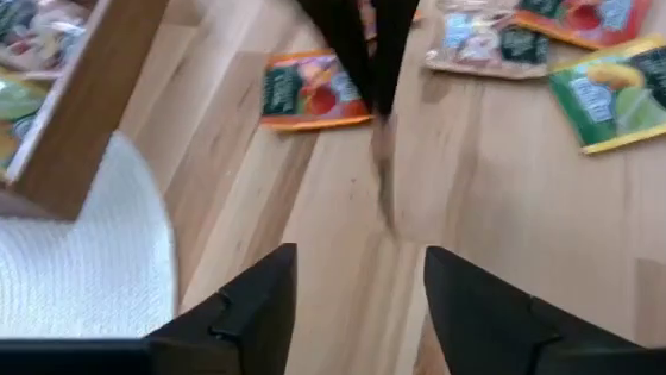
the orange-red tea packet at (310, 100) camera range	25.7 cm
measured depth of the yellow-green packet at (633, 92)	22.1 cm
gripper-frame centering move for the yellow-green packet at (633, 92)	right by 16.3 cm, up by 3.8 cm
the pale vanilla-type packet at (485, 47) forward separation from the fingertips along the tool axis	17.4 cm
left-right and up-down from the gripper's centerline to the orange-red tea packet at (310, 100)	left by 2.6 cm, up by 2.9 cm
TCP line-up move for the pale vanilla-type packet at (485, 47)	right by 8.9 cm, up by 6.3 cm
